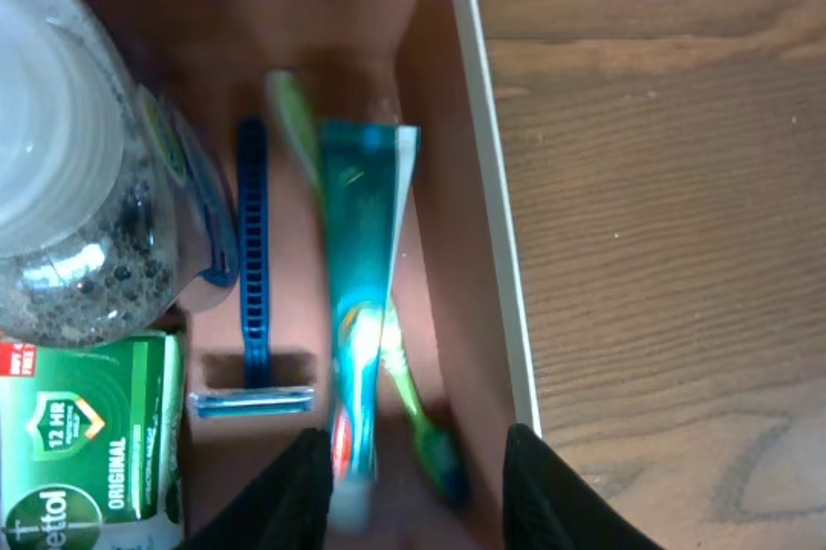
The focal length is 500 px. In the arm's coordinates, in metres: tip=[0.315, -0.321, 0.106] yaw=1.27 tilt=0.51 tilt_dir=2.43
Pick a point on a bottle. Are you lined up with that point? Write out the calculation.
Bottle: pixel (72, 220)
Where the gripper would land: (346, 366)
Error right in the picture ≈ -0.057 m
Error up in the picture ≈ 0.043 m
Picture right, in the arm's axes = (cos(yaw), sin(yaw)) = (cos(1.27), sin(1.27)) = (0.296, 0.955)
Picture up, in the arm's axes = (-sin(yaw), cos(yaw)) = (-0.955, 0.296)
Move = error right × picture right + error up × picture up = -0.057 × (0.296, 0.955) + 0.043 × (-0.955, 0.296) = (-0.058, -0.042) m
Target = tip + move = (0.315, -0.321) + (-0.058, -0.042) = (0.257, -0.363) m
Length of the move = √((-0.058)² + (-0.042)²) = 0.072 m
Lined up (within 0.02 m)? 0.072 ≥ 0.02, so no
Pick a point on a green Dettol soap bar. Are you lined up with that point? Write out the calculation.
Green Dettol soap bar: pixel (89, 399)
Where the gripper would land: (346, 366)
Error right in the picture ≈ -0.085 m
Error up in the picture ≈ -0.005 m
Picture right, in the arm's axes = (cos(yaw), sin(yaw)) = (cos(1.27), sin(1.27)) = (0.296, 0.955)
Picture up, in the arm's axes = (-sin(yaw), cos(yaw)) = (-0.955, 0.296)
Move = error right × picture right + error up × picture up = -0.085 × (0.296, 0.955) + (-0.005) × (-0.955, 0.296) = (-0.020, -0.083) m
Target = tip + move = (0.315, -0.321) + (-0.020, -0.083) = (0.295, -0.404) m
Length of the move = √((-0.020)² + (-0.083)²) = 0.085 m
Lined up (within 0.02 m)? 0.085 ≥ 0.02, so no
